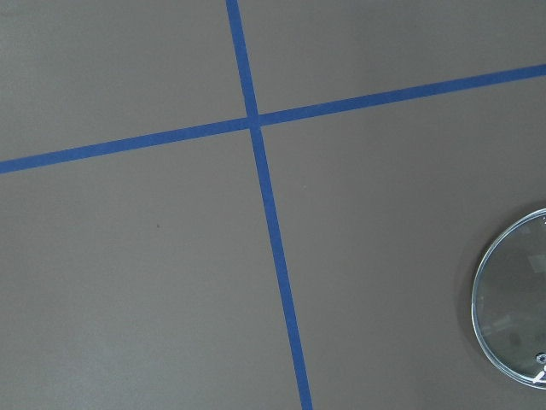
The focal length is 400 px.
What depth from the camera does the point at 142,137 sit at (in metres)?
0.347

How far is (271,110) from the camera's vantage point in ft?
1.148

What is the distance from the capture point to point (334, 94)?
351 millimetres

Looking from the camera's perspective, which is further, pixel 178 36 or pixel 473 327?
pixel 473 327

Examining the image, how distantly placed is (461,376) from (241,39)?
37.1cm

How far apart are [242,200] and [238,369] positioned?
15.6 cm

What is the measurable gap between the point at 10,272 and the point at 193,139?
0.200 m

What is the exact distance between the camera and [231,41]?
0.344m

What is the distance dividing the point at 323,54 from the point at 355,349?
270 mm

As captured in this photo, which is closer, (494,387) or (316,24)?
(316,24)

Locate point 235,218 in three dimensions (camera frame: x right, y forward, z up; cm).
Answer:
(-3.4, 35.6, -1.0)

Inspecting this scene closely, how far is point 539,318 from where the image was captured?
36.8cm

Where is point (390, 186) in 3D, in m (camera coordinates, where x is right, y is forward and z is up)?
(0.106, 0.359, 0.018)

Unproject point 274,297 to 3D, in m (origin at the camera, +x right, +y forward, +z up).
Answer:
(0.001, 0.362, -0.083)

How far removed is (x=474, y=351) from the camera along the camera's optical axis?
37.4cm

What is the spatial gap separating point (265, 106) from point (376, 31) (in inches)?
4.65

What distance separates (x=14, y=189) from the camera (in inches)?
13.60

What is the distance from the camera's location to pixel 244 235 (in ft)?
1.171

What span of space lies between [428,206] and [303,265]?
4.99 inches

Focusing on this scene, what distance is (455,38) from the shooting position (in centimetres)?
35.2
